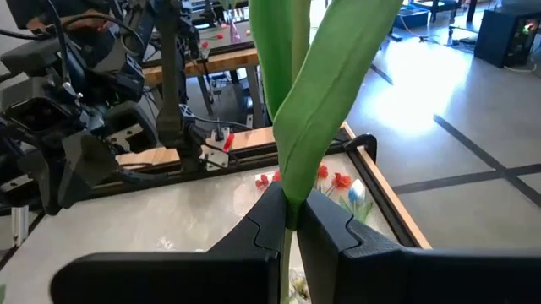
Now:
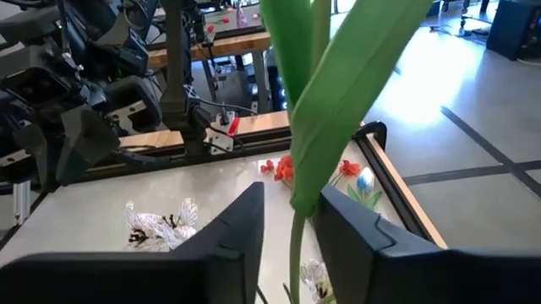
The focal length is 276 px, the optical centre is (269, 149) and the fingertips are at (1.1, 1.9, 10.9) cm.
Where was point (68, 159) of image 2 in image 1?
[69, 182]
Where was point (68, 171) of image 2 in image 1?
[69, 193]
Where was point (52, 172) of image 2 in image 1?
[54, 195]
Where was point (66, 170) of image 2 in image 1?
[67, 192]
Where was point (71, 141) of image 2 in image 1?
[72, 165]
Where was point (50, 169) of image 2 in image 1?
[52, 192]
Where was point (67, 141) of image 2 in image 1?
[68, 165]
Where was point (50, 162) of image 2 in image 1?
[52, 186]
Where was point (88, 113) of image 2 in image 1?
[88, 138]
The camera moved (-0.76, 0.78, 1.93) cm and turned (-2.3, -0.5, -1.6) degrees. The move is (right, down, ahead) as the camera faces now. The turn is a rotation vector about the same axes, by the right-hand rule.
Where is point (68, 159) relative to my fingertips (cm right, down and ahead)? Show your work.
In image 1: (69, 182)
Lens distortion: small
Without the rotation = (69, 182) rotated by (2.3, 0.5, 1.6) degrees = (73, 165)
Parallax in y = 165 - 159 = 6 px, too small to triangulate
Depth by eye ~ 25.3 cm
Right of the camera ~ -18.7 cm
Down from the camera ~ 0.9 cm
From the fingertips = (right, down, depth) - fingertips = (-18.7, 0.9, 25.3) - (1.1, 1.9, 10.9) = (-19.8, -1.0, 14.4) cm
Between the fingers? no
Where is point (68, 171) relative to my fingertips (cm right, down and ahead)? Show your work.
In image 1: (69, 193)
Lens distortion: small
Without the rotation = (69, 193) rotated by (2.3, 0.5, 1.6) degrees = (73, 176)
Parallax in x = 73 - 68 = 5 px, too small to triangulate
Depth by eye ~ 25.2 cm
Right of the camera ~ -18.6 cm
Down from the camera ~ 2.0 cm
From the fingertips = (right, down, depth) - fingertips = (-18.6, 2.0, 25.2) - (1.1, 1.9, 10.9) = (-19.7, 0.1, 14.3) cm
Between the fingers? no
